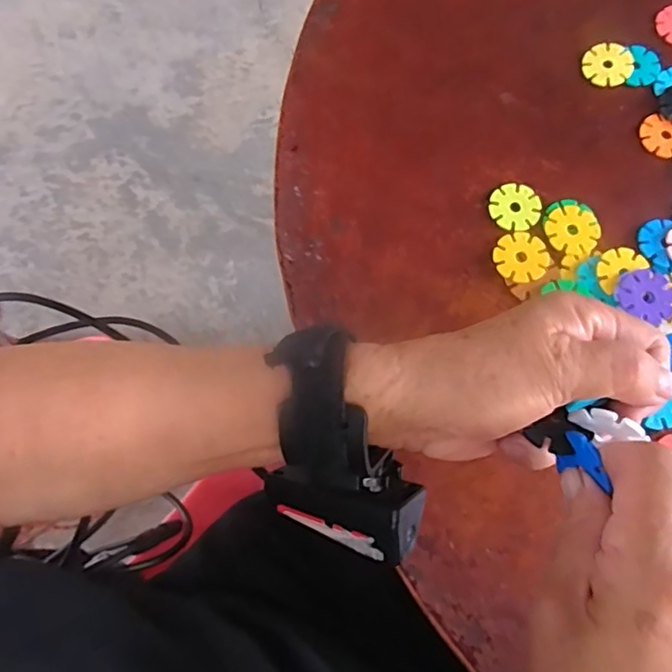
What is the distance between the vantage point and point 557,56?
1.225 ft

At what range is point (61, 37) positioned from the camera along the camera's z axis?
105.6cm

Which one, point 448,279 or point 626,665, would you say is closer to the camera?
point 626,665

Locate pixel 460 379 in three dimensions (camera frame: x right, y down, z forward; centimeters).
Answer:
(4.7, 1.6, 21.7)

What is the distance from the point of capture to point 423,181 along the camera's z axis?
357 mm

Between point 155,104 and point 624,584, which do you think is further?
point 155,104

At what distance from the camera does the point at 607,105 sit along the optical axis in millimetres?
364

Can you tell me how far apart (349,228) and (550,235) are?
12.2cm

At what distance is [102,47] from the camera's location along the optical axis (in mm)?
1040

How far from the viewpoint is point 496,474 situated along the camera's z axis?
313 millimetres

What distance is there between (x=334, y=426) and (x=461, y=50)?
286 millimetres

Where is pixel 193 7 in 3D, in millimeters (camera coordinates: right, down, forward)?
(-263, -606, 1054)

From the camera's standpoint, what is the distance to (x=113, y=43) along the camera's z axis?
40.89 inches

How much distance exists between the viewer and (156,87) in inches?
40.52

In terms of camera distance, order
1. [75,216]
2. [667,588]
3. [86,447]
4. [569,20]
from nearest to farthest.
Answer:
[667,588] → [86,447] → [569,20] → [75,216]

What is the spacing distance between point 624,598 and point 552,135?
29.0 centimetres

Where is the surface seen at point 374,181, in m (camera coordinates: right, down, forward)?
(0.025, -0.097, 0.358)

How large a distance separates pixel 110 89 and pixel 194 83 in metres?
0.151

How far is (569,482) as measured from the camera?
216mm

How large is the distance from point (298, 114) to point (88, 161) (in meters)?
0.755

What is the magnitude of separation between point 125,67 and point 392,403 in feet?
3.396

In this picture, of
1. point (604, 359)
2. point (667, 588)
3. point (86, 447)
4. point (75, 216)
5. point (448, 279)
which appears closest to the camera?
point (667, 588)

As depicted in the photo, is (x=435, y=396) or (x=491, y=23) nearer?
(x=435, y=396)
